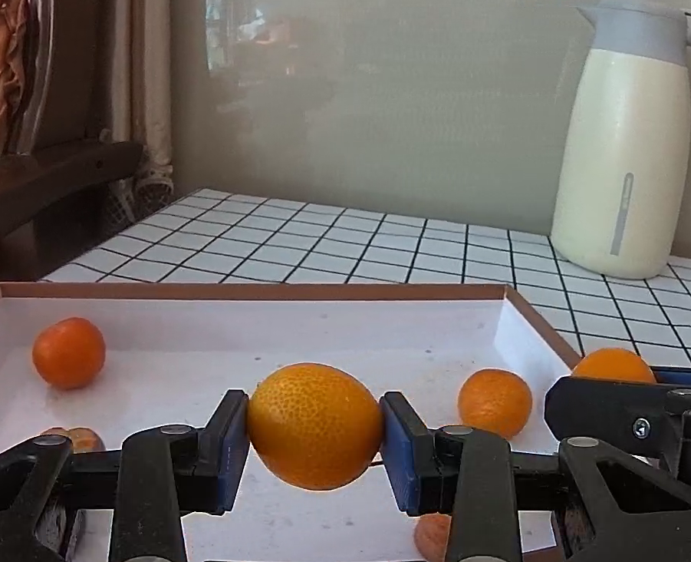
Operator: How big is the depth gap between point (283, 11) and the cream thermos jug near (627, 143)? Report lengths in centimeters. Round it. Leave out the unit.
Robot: 16
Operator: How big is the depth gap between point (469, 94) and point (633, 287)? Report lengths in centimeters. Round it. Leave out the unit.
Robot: 12
